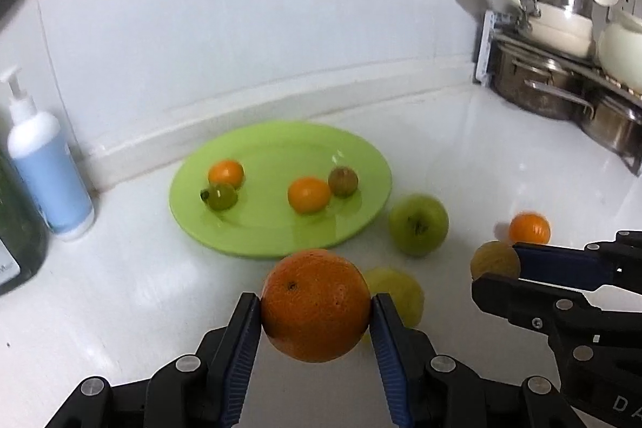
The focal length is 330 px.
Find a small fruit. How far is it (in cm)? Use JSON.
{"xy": [419, 217], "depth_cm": 24.0}
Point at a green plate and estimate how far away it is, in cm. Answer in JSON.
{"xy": [275, 153], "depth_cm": 37.3}
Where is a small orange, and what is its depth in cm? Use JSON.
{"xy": [308, 192], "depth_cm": 27.8}
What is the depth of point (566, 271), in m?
0.121
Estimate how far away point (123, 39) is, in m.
0.276
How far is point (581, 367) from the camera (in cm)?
6.4
